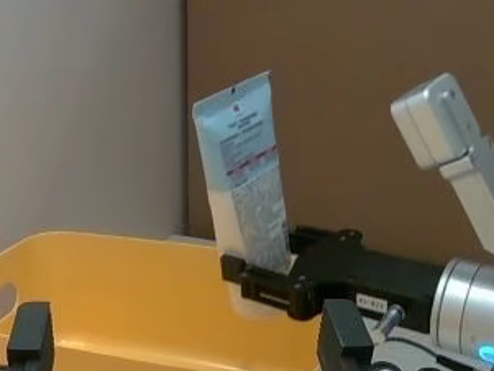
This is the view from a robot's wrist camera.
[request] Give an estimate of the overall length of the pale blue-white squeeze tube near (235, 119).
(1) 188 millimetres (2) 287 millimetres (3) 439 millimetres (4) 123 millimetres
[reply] (4)
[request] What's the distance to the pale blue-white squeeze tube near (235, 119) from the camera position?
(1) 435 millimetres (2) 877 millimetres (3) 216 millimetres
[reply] (1)
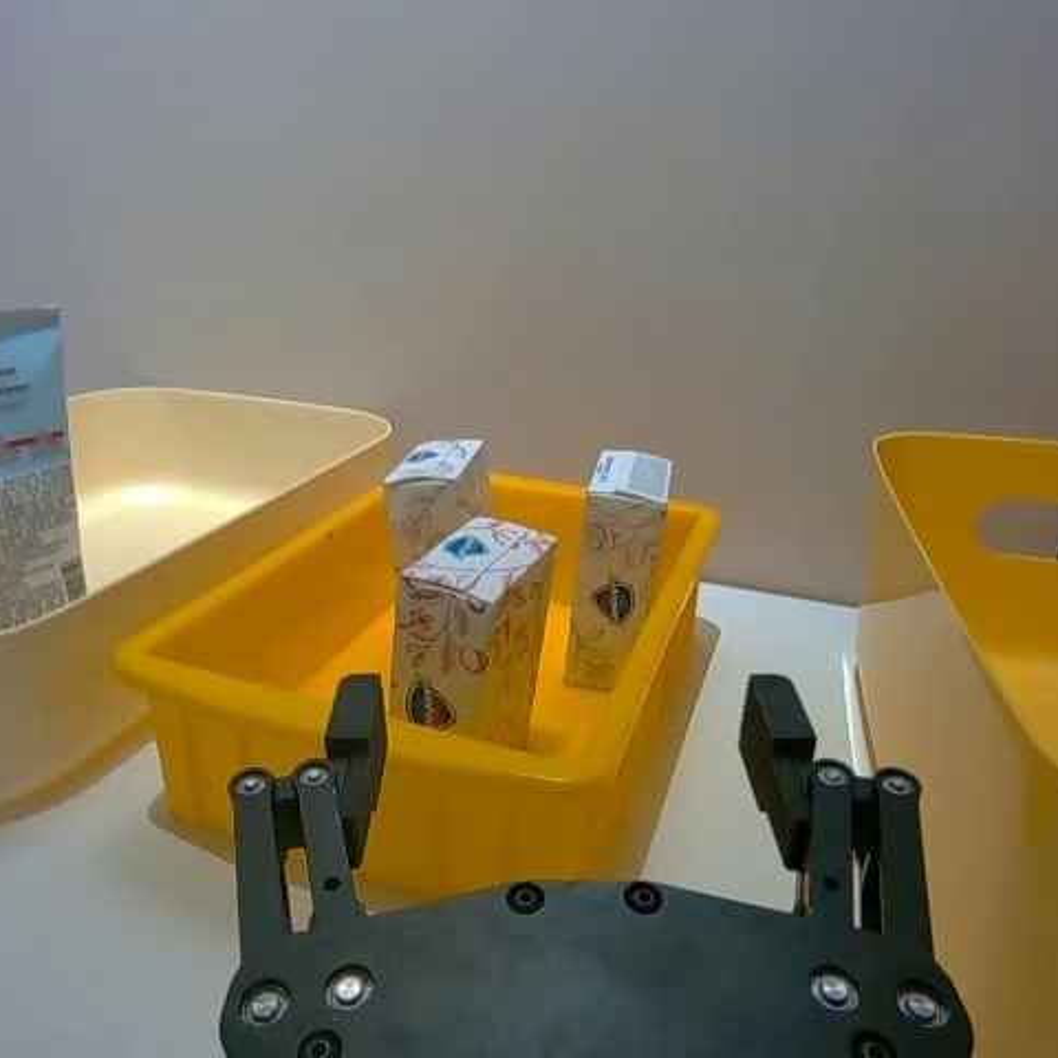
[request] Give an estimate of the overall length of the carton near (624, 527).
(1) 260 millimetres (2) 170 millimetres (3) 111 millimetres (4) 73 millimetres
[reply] (3)
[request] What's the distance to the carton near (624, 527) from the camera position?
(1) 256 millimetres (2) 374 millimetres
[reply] (2)
